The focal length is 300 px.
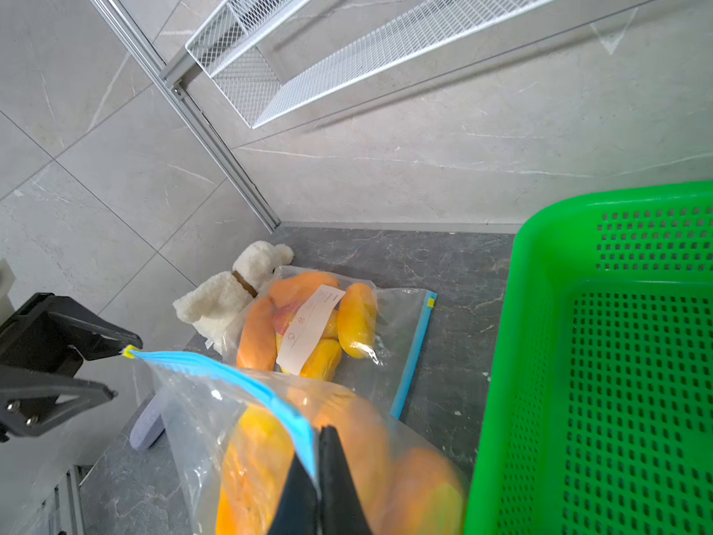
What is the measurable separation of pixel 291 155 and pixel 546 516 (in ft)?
2.104

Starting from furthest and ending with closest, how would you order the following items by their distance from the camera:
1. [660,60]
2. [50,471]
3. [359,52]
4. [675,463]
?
[50,471] → [359,52] → [660,60] → [675,463]

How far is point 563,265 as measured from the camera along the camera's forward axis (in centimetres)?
36.1

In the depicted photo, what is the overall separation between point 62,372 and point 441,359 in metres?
0.397

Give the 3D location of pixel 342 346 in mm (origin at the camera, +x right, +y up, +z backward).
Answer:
(-22, -106, -431)

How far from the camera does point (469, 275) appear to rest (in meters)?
0.454

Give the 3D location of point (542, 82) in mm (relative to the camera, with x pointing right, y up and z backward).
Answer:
(197, 185, -345)

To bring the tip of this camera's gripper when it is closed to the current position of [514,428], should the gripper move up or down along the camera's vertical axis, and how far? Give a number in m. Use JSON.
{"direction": "down", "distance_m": 0.069}

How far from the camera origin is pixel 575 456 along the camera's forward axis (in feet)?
0.925

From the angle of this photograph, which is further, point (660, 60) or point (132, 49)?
point (132, 49)

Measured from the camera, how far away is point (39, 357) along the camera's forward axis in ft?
0.720

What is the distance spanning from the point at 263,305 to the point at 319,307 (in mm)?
147

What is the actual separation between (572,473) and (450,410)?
4.28 inches

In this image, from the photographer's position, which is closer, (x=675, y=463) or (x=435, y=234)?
(x=675, y=463)

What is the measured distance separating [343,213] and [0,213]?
660mm

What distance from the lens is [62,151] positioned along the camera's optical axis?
1.753 ft

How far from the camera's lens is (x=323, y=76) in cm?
37.6

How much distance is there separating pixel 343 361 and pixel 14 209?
66.4cm

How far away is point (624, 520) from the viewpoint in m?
0.250

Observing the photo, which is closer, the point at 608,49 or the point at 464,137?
the point at 608,49

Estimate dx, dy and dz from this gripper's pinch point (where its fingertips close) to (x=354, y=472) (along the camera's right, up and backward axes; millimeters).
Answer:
(8, -55, -71)

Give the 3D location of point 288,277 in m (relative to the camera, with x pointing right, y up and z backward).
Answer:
(-0.130, -0.017, -0.551)

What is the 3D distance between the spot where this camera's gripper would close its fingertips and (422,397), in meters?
0.305

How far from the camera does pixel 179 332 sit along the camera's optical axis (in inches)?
29.11

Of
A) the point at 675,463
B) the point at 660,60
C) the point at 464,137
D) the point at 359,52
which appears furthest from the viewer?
the point at 464,137

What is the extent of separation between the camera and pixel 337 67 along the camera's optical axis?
37.7 cm

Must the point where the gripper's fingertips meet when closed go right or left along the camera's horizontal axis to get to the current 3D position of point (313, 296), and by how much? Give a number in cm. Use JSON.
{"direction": "left", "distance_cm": 6.0}
